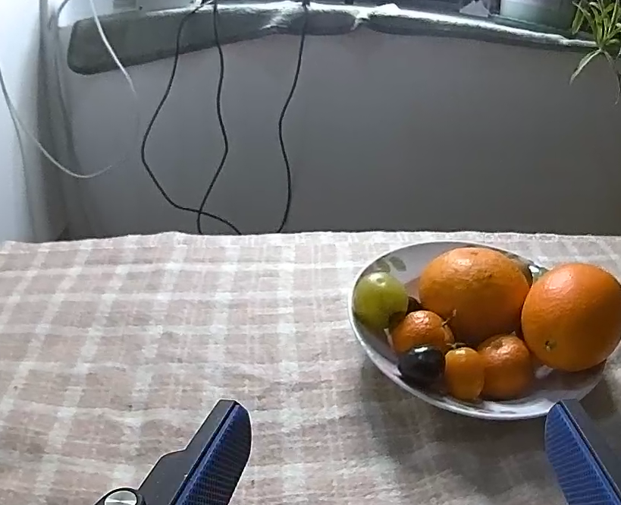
Out of the surface at (122, 436) and the surface at (61, 248), closest to the camera is the surface at (122, 436).
The surface at (458, 420) appears at a camera distance of 25.2 cm.
The straight-line distance between the surface at (142, 288) and the surface at (564, 105) is 67.7 cm.
